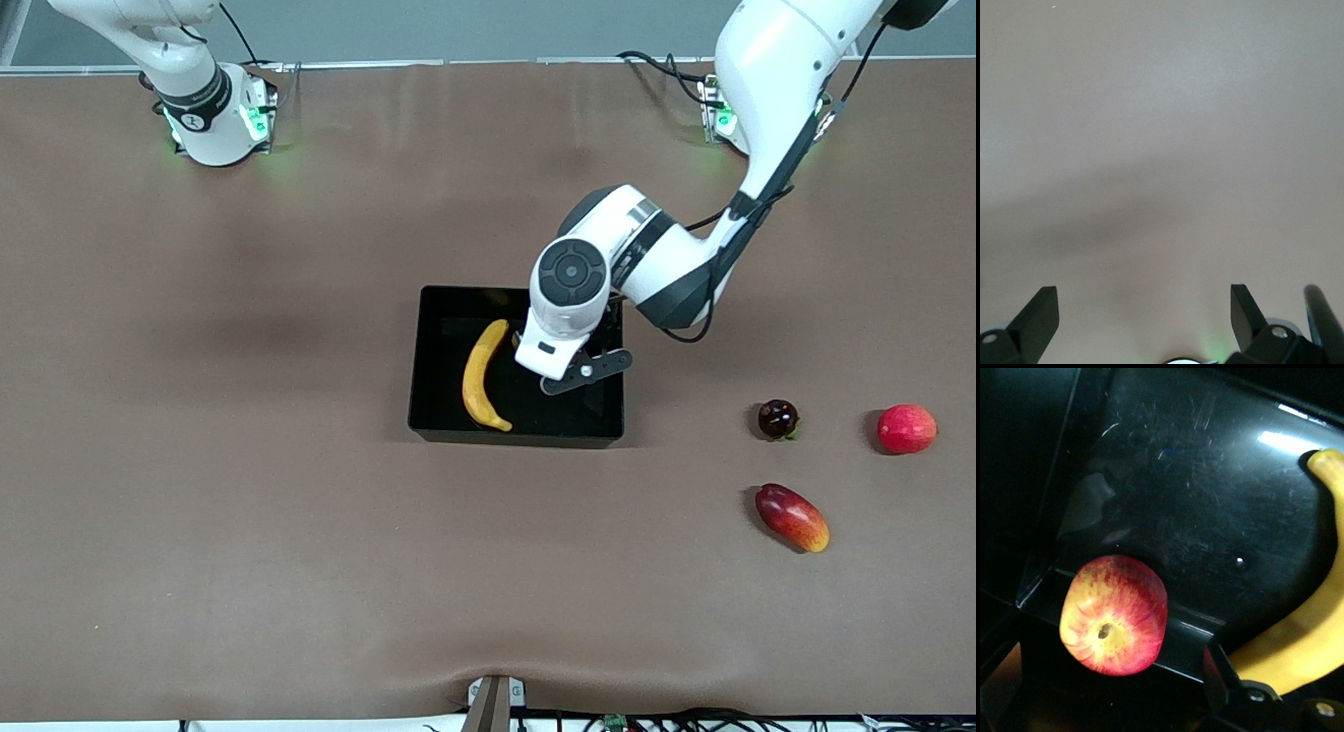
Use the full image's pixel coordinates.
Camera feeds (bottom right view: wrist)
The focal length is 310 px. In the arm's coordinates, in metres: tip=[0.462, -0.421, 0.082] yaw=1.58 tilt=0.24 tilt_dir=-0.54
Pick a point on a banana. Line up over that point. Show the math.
Banana: at (1330, 612)
Going straight down, the gripper lands at: (1116, 645)
Error right in the picture: about 0.130 m
Error up in the picture: about 0.007 m
Picture right, in the arm's axes = (cos(yaw), sin(yaw)) = (cos(1.58), sin(1.58)) = (-0.009, 1.000)
Picture up, in the arm's axes = (-sin(yaw), cos(yaw)) = (-1.000, -0.009)
Move = error right * picture right + error up * picture up = 0.130 * (-0.009, 1.000) + 0.007 * (-1.000, -0.009) = (-0.008, 0.130) m
Target = tip + move = (0.462, -0.421) + (-0.008, 0.130) = (0.454, -0.291) m
Distance to move = sqrt((-0.008)^2 + 0.130^2) = 0.130 m
Lined up to begin with (within 0.02 m)? 0.130 >= 0.02, so no
